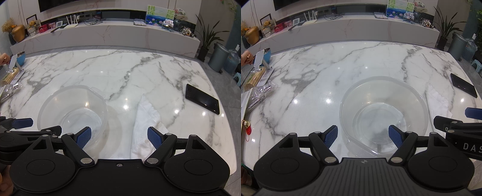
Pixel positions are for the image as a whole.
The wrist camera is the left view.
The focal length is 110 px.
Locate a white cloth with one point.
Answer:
[145,130]

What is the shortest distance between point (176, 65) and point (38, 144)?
0.55m

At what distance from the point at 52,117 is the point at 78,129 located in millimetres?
74

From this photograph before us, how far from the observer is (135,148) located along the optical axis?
9.12 inches

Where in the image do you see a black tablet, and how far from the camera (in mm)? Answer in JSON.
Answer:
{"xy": [202, 99], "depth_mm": 329}

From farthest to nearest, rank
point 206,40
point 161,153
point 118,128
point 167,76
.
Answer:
point 206,40
point 167,76
point 118,128
point 161,153

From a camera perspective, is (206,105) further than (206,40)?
No

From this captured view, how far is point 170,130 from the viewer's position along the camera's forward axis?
0.27 meters

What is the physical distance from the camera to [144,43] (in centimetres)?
130.6

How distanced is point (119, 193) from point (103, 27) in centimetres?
150.7

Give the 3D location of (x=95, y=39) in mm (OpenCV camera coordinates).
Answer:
(-324, -824, 1323)

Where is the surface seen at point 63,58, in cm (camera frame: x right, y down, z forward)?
(-28.6, -21.7, 48.8)

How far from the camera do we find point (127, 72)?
0.41 meters

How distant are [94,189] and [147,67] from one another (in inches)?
17.98

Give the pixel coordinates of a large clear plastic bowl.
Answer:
(72, 108)

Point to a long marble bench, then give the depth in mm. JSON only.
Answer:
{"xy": [105, 36], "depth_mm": 1283}

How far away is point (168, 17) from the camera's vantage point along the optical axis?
110.5 cm

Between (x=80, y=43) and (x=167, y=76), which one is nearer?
(x=167, y=76)

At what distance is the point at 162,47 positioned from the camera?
51.34 inches

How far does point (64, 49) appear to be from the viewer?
1398 mm

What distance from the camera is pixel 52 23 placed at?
4.216 feet
